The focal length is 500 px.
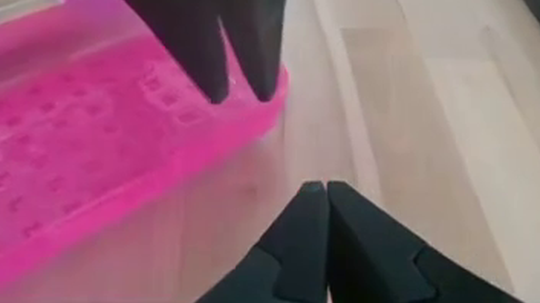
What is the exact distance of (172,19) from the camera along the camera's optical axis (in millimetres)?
174

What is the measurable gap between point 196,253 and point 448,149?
0.463 ft

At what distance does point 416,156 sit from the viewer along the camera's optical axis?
0.26 metres

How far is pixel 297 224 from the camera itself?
83 millimetres

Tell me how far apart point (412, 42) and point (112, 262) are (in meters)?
0.22

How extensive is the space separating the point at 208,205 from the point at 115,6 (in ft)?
0.45

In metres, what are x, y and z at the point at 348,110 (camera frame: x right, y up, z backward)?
(0.043, 0.023, -0.273)

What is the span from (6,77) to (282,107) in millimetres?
147

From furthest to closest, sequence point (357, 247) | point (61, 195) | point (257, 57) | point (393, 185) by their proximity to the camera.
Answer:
point (393, 185) → point (61, 195) → point (257, 57) → point (357, 247)

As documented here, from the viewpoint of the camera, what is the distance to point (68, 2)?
0.891 feet

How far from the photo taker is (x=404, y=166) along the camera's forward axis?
25.1 centimetres

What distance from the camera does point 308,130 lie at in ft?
0.86

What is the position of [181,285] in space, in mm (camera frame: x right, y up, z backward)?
(-36, -54, -204)

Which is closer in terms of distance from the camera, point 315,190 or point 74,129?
point 315,190

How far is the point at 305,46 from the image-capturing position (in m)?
0.31

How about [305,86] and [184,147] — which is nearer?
[184,147]

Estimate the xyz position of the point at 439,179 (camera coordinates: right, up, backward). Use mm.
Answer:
(85, -14, -247)

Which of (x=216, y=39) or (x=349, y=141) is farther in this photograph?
(x=349, y=141)

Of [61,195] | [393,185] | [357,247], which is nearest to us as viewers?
[357,247]

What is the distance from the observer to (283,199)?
23.3cm

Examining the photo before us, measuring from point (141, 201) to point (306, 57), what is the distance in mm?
136

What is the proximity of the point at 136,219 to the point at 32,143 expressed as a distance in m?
0.07

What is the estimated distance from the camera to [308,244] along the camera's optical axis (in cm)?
7.5
